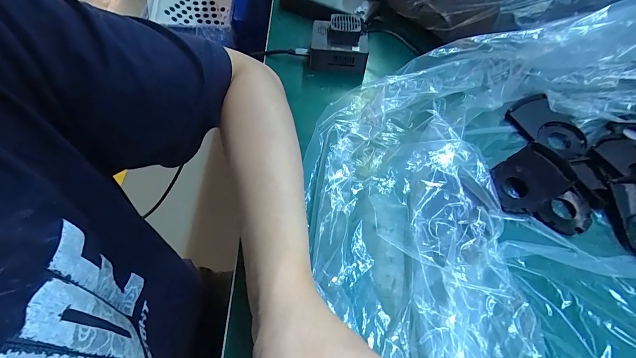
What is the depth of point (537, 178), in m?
0.324
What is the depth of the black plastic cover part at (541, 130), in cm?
38.6
